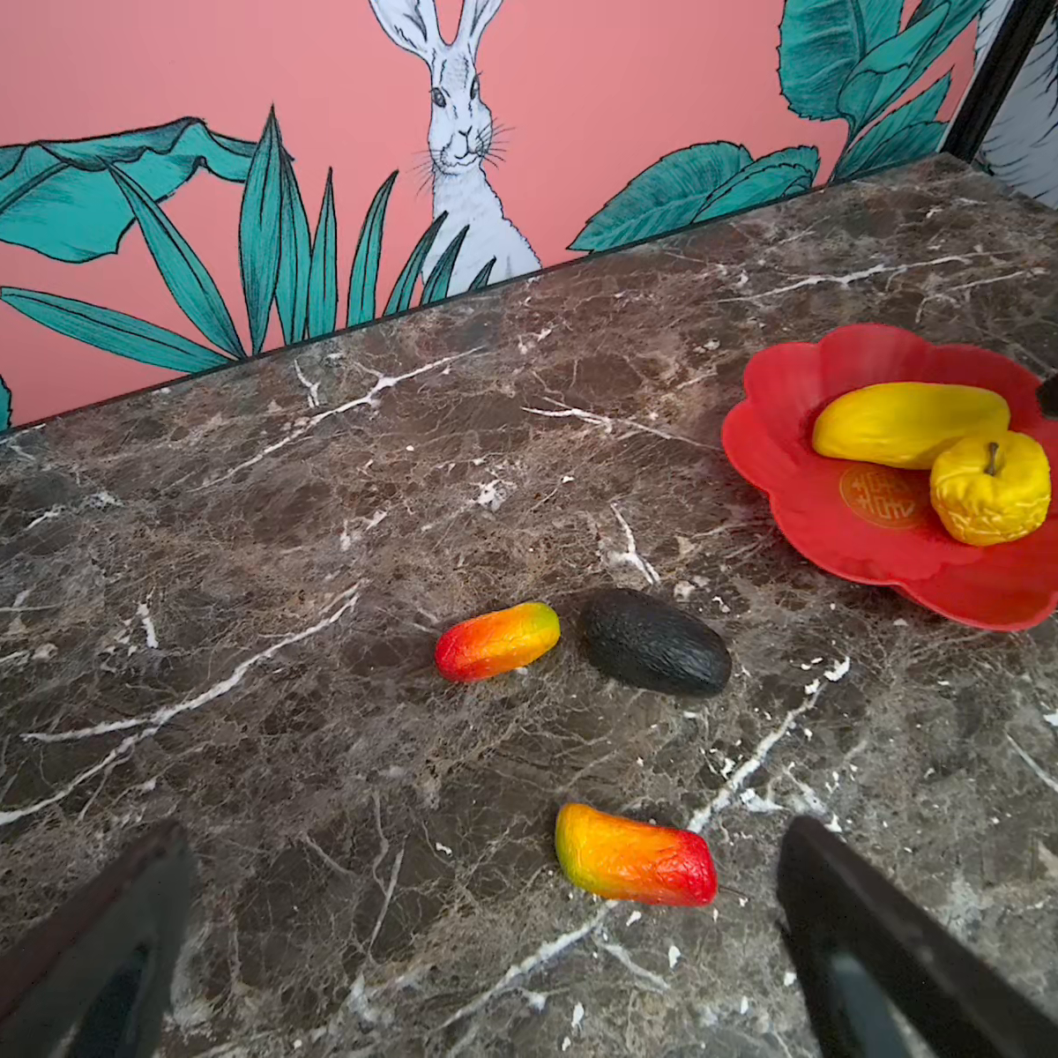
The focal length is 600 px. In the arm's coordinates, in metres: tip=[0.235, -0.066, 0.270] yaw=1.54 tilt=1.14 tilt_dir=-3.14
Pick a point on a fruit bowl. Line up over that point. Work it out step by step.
Fruit bowl: at (854, 516)
Going straight down, the gripper lands at: (518, 968)
Error right in the picture ≈ 0.257 m
Error up in the picture ≈ 0.248 m
Picture right, in the arm's axes = (cos(yaw), sin(yaw)) = (cos(1.54), sin(1.54)) = (0.031, 1.000)
Picture up, in the arm's axes = (-sin(yaw), cos(yaw)) = (-1.000, 0.031)
Move = error right * picture right + error up * picture up = 0.257 * (0.031, 1.000) + 0.248 * (-1.000, 0.031) = (-0.240, 0.265) m
Goal = tip + move = (0.235, -0.066) + (-0.240, 0.265) = (-0.005, 0.199) m
Distance to move = sqrt((-0.240)^2 + 0.265^2) = 0.358 m
Already lined up (within 0.02 m)? 0.358 >= 0.02, so no
